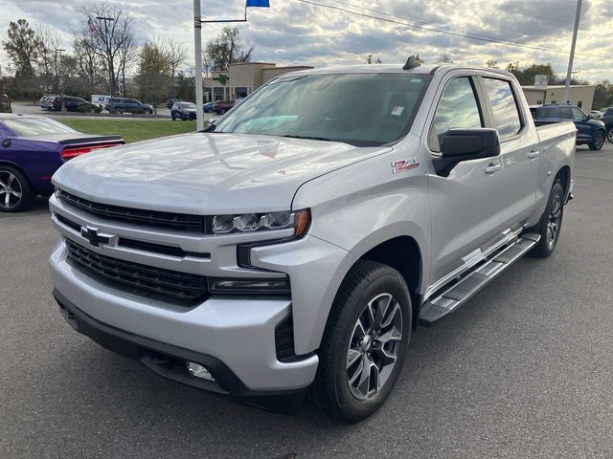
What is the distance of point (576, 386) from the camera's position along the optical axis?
10.3ft

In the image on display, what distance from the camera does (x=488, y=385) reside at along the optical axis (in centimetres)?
314

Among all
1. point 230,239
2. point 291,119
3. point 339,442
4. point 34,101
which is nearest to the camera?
point 230,239

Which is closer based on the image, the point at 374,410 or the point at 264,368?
the point at 264,368

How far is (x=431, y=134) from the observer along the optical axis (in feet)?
10.5

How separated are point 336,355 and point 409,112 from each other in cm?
166

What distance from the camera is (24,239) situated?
6.36 metres

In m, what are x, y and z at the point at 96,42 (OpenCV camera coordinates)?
(-21.93, -19.54, 52.50)

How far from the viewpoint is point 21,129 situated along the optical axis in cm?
810

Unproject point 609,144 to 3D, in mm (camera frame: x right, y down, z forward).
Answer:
(14685, -4106, 24375)

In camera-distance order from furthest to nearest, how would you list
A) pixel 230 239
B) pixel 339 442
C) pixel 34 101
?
pixel 34 101
pixel 339 442
pixel 230 239

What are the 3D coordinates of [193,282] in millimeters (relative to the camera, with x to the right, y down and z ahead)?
(-497, 235, 2221)

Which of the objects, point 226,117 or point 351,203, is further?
point 226,117

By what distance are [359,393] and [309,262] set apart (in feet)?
3.13

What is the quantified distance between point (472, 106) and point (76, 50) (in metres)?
59.9

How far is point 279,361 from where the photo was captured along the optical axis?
2.18 m

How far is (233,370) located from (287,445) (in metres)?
0.70

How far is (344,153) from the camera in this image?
2738mm

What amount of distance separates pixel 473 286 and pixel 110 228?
101 inches

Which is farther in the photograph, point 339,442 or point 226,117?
point 226,117

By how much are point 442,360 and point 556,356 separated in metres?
0.83

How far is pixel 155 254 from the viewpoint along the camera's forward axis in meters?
2.25

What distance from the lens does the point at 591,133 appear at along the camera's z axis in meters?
19.8
